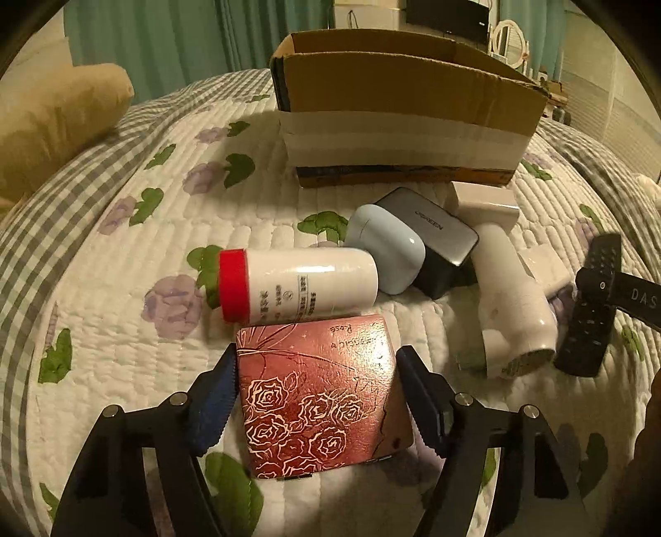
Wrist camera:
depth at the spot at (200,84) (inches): 17
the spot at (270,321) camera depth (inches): 4
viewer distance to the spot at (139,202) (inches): 7
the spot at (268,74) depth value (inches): 16
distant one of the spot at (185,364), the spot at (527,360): spot at (185,364)
